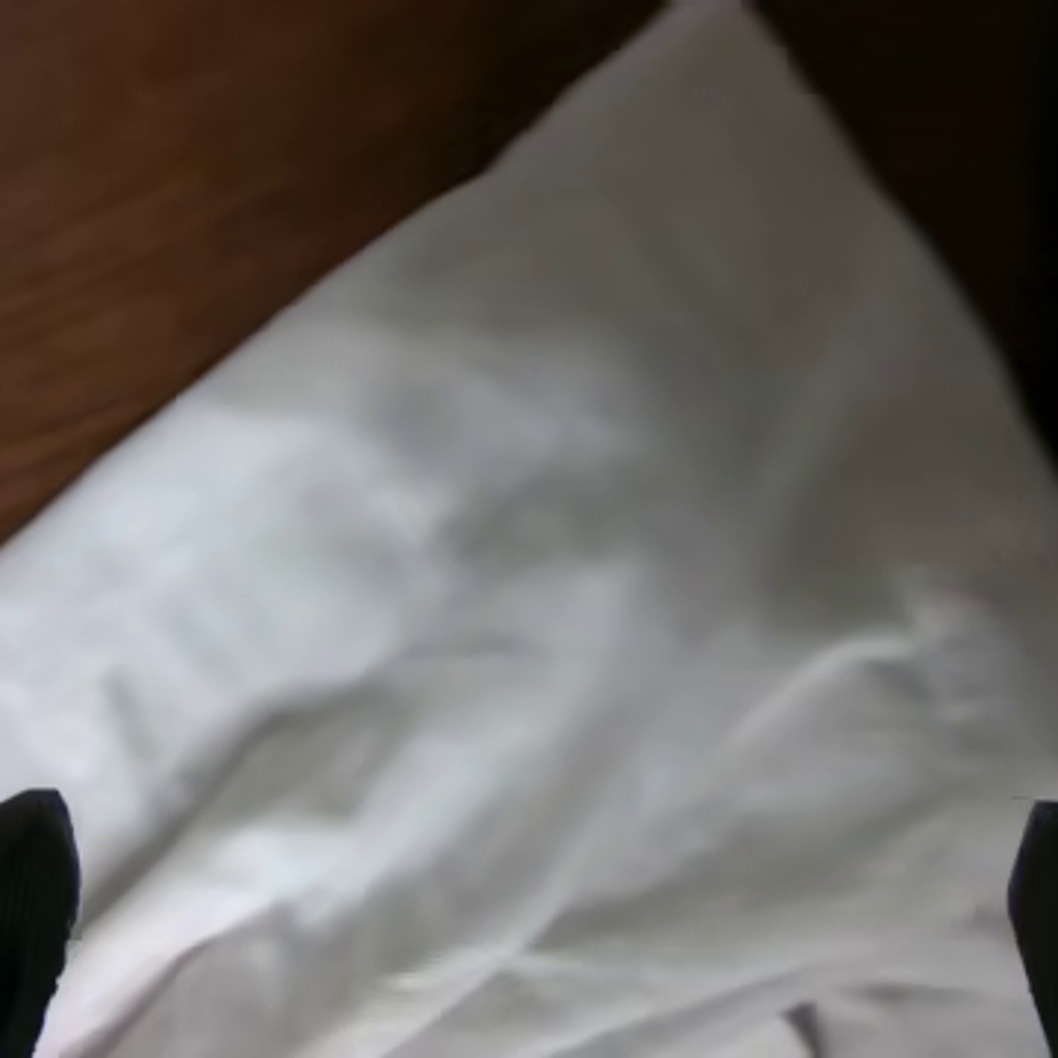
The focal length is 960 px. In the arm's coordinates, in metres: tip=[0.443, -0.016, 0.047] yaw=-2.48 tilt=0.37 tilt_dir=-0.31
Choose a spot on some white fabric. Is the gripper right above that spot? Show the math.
White fabric: pixel (553, 677)
Going straight down, the gripper lands at: (617, 712)
Gap right in the image ≈ -0.010 m
Gap up in the image ≈ 0.005 m
Image right, in the arm's axes = (cos(yaw), sin(yaw)) = (cos(-2.48), sin(-2.48)) = (-0.789, -0.614)
Image up, in the arm's axes = (-sin(yaw), cos(yaw)) = (0.614, -0.789)
Move = gap right · image right + gap up · image up = -0.010 · (-0.789, -0.614) + 0.005 · (0.614, -0.789) = (0.011, 0.002) m
Target = tip + move = (0.443, -0.016) + (0.011, 0.002) = (0.454, -0.014) m
Distance to move = √(0.011² + 0.002²) = 0.011 m
Lined up (within 0.02 m)? 0.011 < 0.02, so yes
